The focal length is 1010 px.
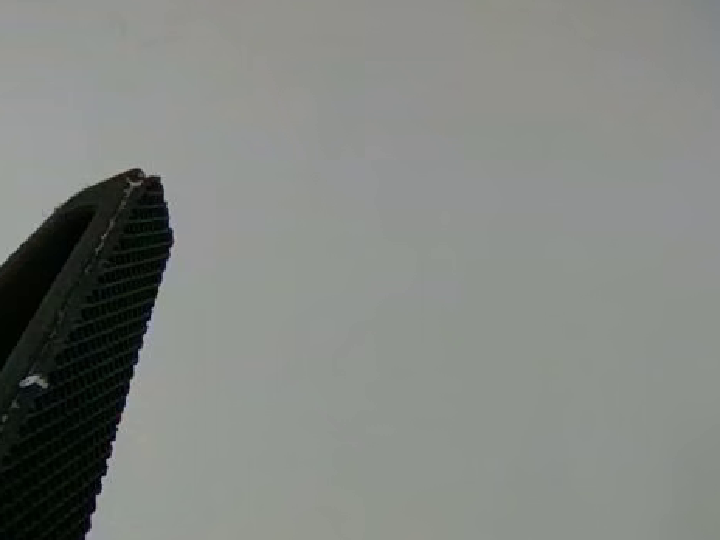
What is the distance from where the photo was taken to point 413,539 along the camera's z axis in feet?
0.823

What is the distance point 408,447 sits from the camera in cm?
27.3

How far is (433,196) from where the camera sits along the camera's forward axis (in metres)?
0.357

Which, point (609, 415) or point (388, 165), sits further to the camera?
point (388, 165)

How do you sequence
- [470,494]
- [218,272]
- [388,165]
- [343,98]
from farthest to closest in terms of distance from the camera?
[343,98] → [388,165] → [218,272] → [470,494]

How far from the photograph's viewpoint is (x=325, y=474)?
269 millimetres

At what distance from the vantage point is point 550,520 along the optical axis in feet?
0.820

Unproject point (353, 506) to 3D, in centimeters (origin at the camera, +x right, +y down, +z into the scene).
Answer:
(-0.1, 6.0, 26.0)

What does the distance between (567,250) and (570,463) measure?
88 mm

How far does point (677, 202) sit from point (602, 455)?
0.118 m

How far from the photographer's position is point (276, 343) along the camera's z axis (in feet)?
1.011

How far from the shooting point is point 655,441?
0.265 meters

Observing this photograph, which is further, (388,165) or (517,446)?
(388,165)

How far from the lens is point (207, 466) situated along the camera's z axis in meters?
0.275

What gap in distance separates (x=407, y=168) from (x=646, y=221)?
9.0 centimetres

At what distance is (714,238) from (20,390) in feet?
0.914

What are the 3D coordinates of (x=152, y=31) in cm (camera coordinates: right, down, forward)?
(-9.3, -10.9, 47.3)

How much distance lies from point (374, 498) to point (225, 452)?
4.4 cm

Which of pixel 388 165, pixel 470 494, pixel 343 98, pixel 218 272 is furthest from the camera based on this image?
pixel 343 98

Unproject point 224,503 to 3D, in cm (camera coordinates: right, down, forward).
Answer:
(-3.4, 6.0, 26.6)

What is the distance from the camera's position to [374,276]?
1.075 feet

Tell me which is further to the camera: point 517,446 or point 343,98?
point 343,98

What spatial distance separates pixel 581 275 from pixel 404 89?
0.441 ft
